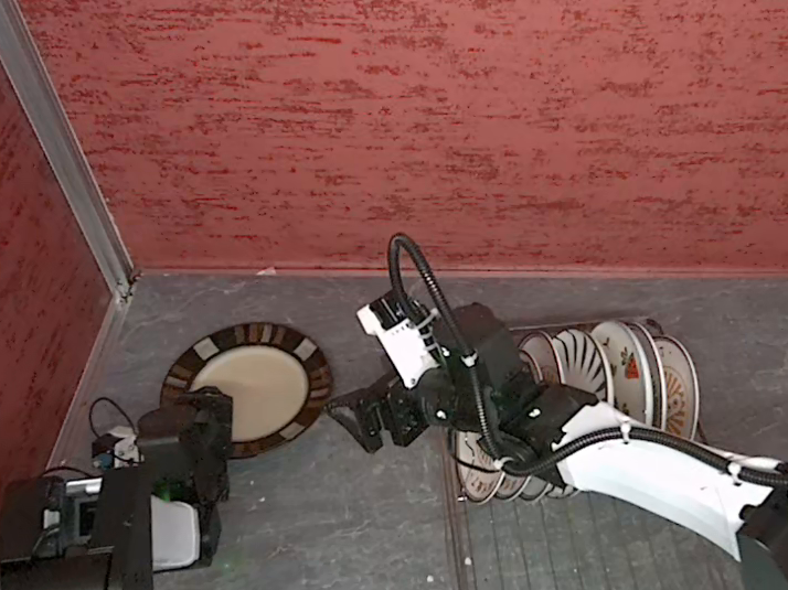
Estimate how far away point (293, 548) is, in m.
0.952
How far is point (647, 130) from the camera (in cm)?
107.9
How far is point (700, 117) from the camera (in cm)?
106.2
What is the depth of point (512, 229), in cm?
121.3
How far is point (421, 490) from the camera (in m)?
1.001
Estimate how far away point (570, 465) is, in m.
0.653
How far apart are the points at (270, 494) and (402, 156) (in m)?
0.489
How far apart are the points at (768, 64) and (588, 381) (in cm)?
47.0
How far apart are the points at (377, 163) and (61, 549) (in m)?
0.704
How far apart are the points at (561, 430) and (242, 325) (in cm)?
64.6
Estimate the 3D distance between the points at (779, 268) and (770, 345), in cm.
18.5
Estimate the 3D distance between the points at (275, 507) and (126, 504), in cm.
45.7
